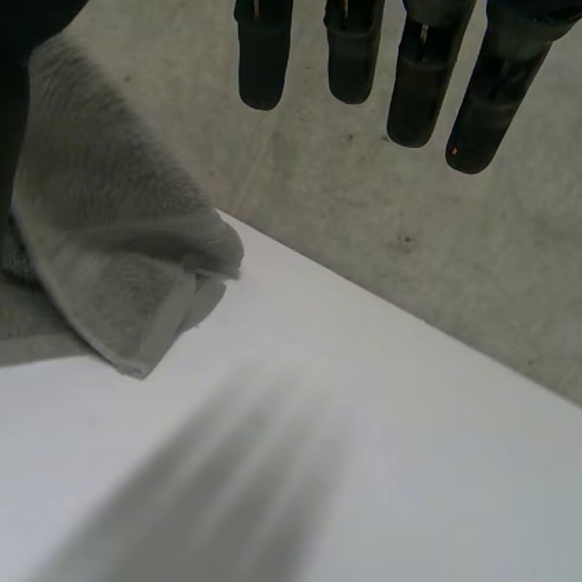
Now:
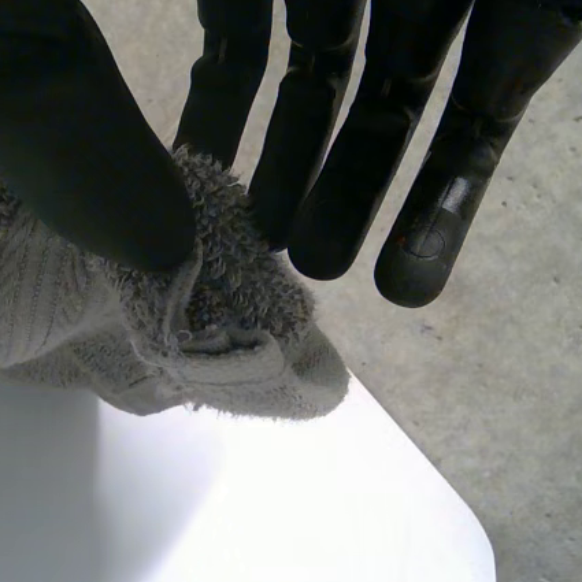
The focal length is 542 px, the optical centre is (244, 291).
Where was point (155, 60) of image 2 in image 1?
[204, 133]
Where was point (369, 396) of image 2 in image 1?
[551, 394]
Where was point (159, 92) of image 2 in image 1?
[218, 162]
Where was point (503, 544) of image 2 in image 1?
out of view
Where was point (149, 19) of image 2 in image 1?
[185, 97]
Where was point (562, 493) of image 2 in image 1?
out of view
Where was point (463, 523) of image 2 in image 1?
out of view
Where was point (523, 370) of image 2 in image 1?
out of view
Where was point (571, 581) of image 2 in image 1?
out of view
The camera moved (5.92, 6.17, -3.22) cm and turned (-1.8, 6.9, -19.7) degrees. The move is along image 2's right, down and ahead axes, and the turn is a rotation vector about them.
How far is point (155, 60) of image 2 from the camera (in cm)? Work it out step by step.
In image 1: (204, 133)
Lens distortion: small
Without the rotation = (204, 133) rotated by (1.8, -6.9, 19.7) degrees = (198, 97)
Parallax in x = 198 - 155 = 43 px
Pixels from centre = 198 - 244 = -46 px
Depth = (focal length * move right - pixels from centre * move ahead) / parallax = (542 * 5.92 - (-46) * (-3.22)) / 43 = (3208.64 - 148.12) / 43 = 3060.52 / 43 = 71.2 cm
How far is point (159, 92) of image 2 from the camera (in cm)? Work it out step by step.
In image 1: (218, 162)
Lens distortion: small
Without the rotation = (218, 162) rotated by (1.8, -6.9, 19.7) degrees = (202, 131)
Parallax in x = 202 - 159 = 43 px
Pixels from centre = 202 - 244 = -42 px
Depth = (focal length * move right - pixels from centre * move ahead) / parallax = (542 * 5.92 - (-42) * (-3.22)) / 43 = (3208.64 - 135.24) / 43 = 3073.4 / 43 = 71.5 cm
